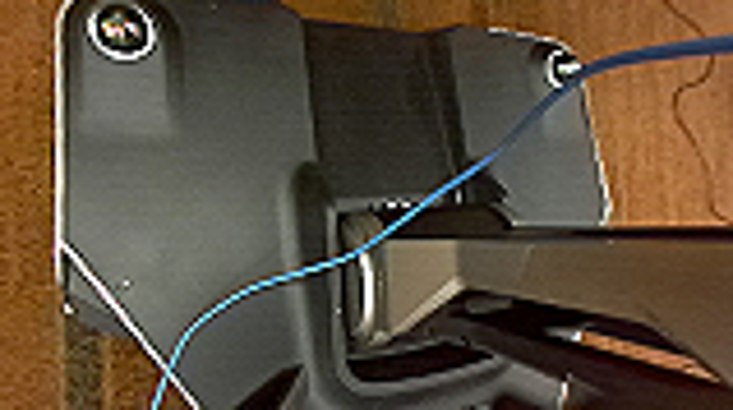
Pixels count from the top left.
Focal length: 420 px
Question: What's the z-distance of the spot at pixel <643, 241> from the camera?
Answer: 15.4 cm

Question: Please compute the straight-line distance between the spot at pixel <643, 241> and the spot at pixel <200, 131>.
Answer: 37.5 cm

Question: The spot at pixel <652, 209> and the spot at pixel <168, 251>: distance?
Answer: 117.4 cm

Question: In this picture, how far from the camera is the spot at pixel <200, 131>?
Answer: 40.7 cm

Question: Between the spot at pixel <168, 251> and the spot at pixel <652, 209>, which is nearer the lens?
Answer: The spot at pixel <168, 251>

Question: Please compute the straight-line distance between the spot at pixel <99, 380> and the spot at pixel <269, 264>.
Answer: 40.5 cm

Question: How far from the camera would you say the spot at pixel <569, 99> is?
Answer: 57.6 cm

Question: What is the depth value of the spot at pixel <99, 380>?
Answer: 60.6 cm

